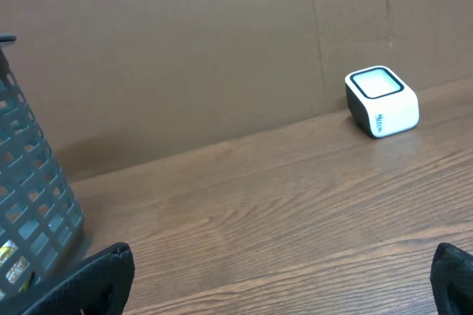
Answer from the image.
Q1. How far forward is the grey basket at (39,213), measured from the fingertips along where the gripper points? Give it in cm. Format: JSON
A1. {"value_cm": 18.8}

Q2. How far forward is the white barcode scanner at (382,97), measured from the fingertips along where the gripper points? Give it in cm. Format: JSON
A2. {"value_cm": 40.3}

Q3. Left or right: which way must the jaws travel to line up with the grey basket at (39,213)? Format: JSON
A3. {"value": "left"}

